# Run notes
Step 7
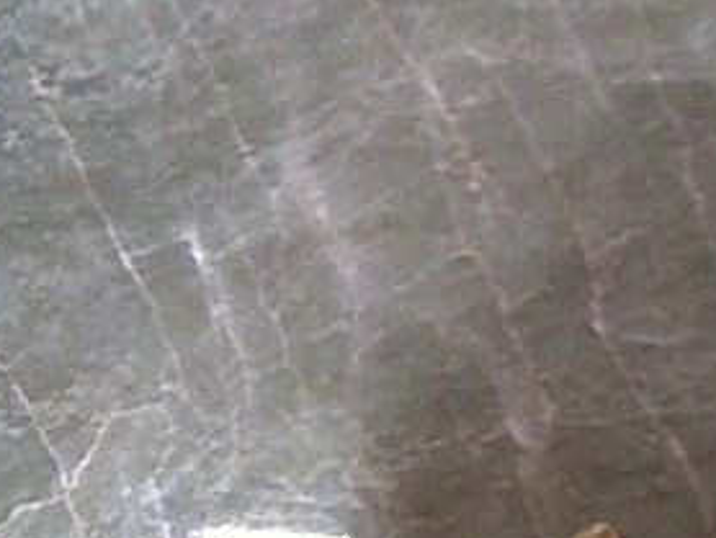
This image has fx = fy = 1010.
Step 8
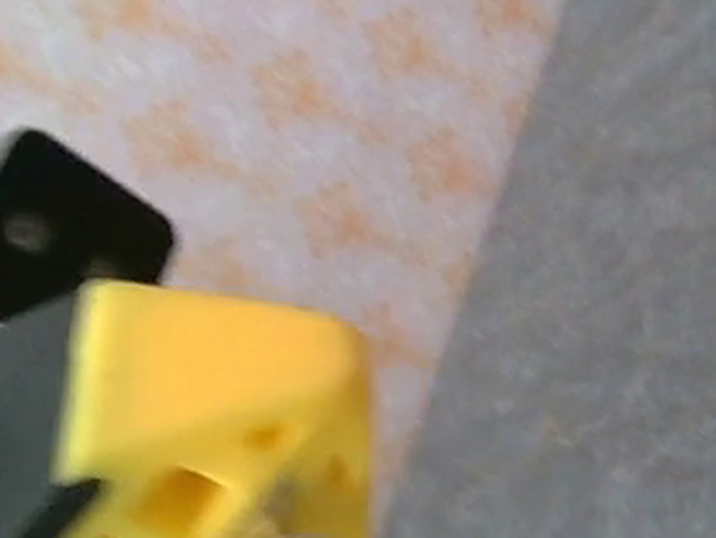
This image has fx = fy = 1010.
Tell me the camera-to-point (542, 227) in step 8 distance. Point (542, 227) in step 8 appears at a camera distance of 64.5 cm.
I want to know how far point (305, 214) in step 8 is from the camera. The range from the camera to point (305, 214) in step 8 is 74.6 cm.
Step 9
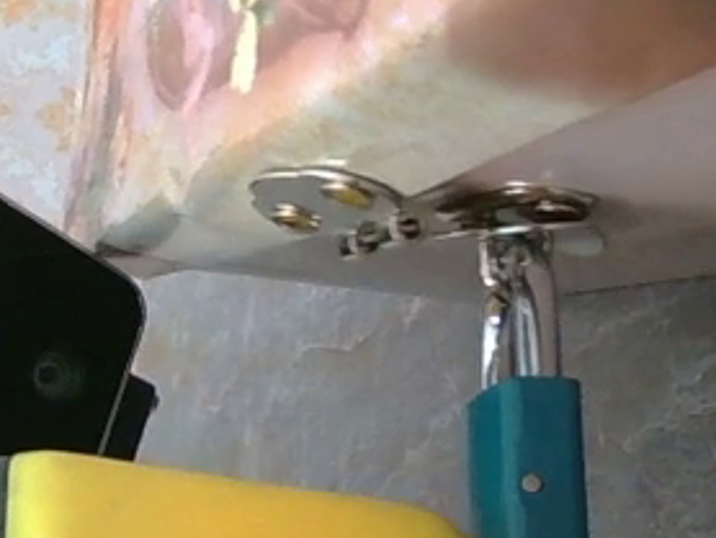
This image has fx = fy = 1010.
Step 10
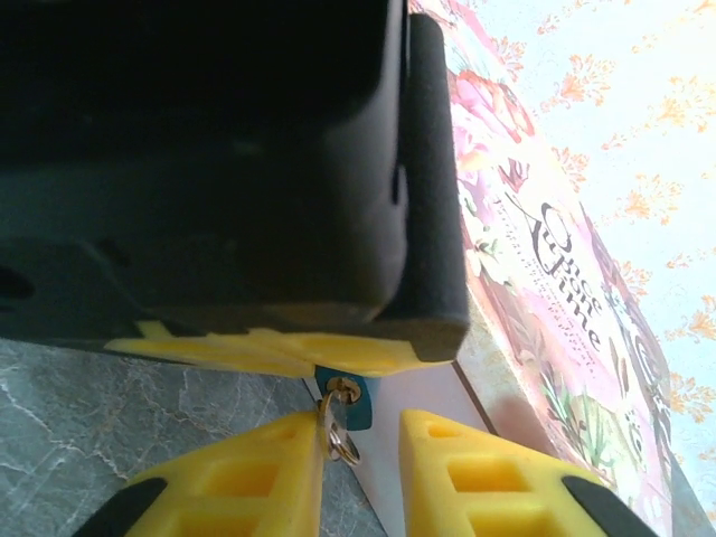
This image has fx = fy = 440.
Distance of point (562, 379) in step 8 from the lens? The depth of point (562, 379) in step 8 is 55.0 cm.
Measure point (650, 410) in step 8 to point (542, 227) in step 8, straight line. The real-world distance between point (650, 410) in step 8 and point (542, 227) in step 8 is approximately 20.5 cm.
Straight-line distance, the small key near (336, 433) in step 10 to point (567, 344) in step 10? As the crow flies, the small key near (336, 433) in step 10 to point (567, 344) in step 10 is 10.2 cm.
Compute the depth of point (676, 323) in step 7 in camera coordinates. Point (676, 323) in step 7 appears at a camera distance of 8.5 cm.
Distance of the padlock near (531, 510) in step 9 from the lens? The z-distance from the camera to the padlock near (531, 510) in step 9 is 8.4 cm.
